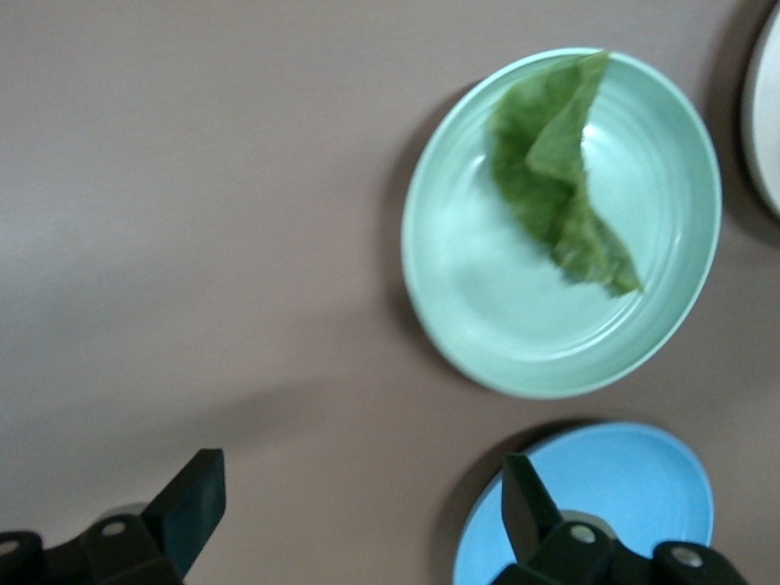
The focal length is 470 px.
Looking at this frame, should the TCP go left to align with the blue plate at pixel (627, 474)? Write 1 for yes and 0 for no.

0

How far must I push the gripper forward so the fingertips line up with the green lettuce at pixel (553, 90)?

about 10.6 cm

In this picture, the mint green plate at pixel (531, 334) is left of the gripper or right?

right

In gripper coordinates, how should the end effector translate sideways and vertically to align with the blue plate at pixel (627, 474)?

17.7 cm right, 7.9 cm down

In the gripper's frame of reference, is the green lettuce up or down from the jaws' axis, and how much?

16.6 cm up

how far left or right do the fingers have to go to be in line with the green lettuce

9.7 cm right

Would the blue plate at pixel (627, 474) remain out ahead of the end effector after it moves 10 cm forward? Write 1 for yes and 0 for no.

1

